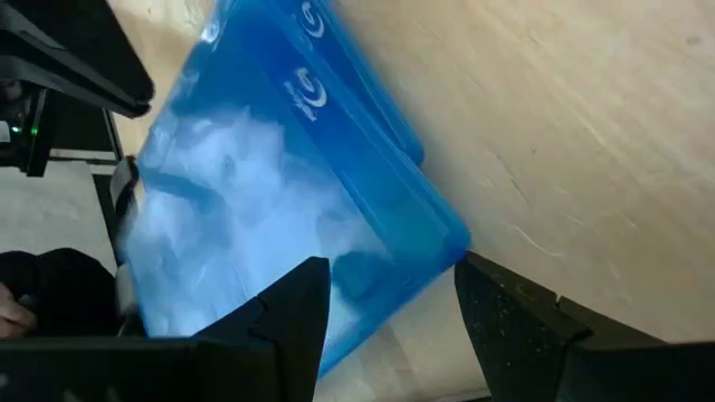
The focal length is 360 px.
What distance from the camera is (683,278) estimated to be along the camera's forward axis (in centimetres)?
8.7

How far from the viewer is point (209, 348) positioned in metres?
0.04

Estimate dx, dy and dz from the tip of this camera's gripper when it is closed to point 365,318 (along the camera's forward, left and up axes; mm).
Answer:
(5, 9, -18)

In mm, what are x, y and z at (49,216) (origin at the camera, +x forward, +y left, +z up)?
(1858, 1609, -69)

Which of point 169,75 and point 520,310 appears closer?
point 520,310

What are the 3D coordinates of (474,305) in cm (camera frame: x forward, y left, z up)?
(9.3, -2.9, -2.6)

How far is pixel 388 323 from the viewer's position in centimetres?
14.3

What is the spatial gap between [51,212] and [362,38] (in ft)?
7.76

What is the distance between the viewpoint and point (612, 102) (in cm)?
9.6

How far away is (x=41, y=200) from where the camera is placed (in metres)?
1.88

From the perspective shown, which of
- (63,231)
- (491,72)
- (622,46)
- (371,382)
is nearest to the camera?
(622,46)

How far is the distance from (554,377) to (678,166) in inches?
2.52

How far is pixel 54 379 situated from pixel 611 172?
0.12m

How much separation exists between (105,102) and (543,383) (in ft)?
0.68

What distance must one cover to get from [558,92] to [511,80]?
15 millimetres

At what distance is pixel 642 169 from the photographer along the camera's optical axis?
3.62 inches

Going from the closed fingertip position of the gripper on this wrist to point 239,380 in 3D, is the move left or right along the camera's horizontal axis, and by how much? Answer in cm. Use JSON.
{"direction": "left", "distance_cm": 2.6}

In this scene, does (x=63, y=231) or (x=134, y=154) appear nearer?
(x=134, y=154)

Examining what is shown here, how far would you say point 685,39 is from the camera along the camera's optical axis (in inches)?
3.43

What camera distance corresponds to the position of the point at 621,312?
95mm

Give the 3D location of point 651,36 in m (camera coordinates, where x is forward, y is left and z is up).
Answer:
(0.091, -0.074, 0.042)

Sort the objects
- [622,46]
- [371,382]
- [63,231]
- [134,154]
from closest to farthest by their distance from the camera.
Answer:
[622,46] → [371,382] → [134,154] → [63,231]

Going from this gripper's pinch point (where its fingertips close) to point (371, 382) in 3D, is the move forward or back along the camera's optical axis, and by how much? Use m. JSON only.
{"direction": "forward", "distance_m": 0.038}

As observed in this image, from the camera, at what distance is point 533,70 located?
0.11 m

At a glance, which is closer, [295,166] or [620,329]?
[620,329]

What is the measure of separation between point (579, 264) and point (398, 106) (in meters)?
0.08

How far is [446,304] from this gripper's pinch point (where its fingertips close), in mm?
31
